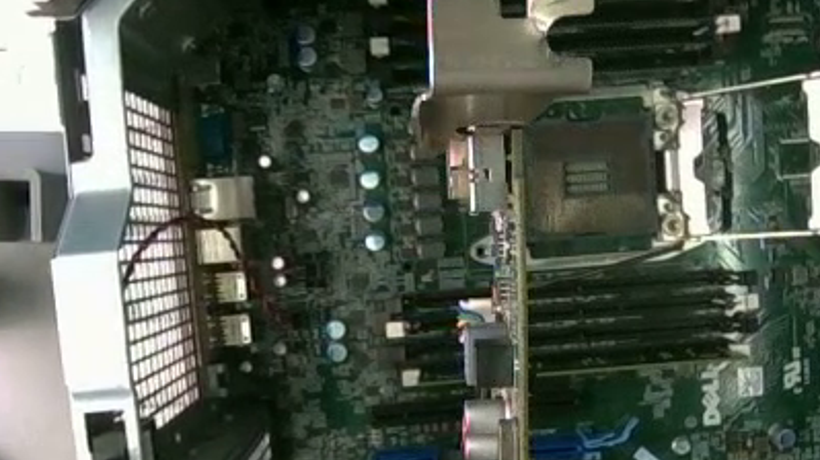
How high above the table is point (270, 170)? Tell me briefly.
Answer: It's 0.017 m up.
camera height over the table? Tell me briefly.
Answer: The camera is at 0.366 m.
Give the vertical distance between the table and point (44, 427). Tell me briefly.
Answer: It's 0.000 m up.
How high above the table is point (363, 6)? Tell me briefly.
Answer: It's 0.021 m up.
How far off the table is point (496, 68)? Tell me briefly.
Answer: Its height is 0.237 m.
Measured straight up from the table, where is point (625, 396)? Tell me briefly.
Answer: Its height is 0.015 m.
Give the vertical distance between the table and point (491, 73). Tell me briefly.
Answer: Its height is 0.237 m.
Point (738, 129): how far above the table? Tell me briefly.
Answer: It's 0.017 m up.
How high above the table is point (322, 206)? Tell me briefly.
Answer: It's 0.017 m up.
